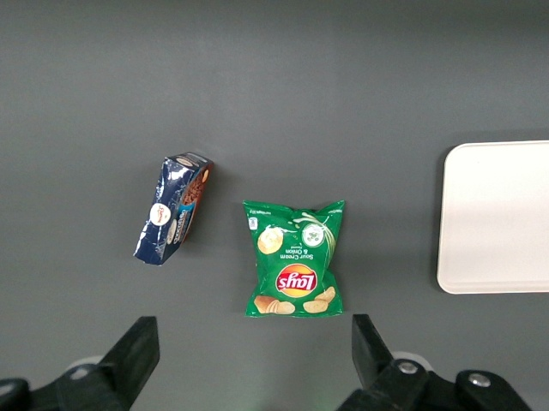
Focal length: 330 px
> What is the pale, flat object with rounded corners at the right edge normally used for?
It looks like a tray, which is normally used for holding or carrying things.
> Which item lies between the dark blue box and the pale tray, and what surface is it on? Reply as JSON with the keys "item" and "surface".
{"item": "green chip bag", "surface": "grey surface"}
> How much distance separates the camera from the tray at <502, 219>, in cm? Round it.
56
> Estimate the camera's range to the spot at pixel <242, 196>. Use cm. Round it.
56
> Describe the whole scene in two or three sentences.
A dark blue snack box and a green bag of chips lie on a plain grey surface, with part of a pale, round-cornered tray at the right edge. Two black gripper fingers reach in from the bottom of the view.
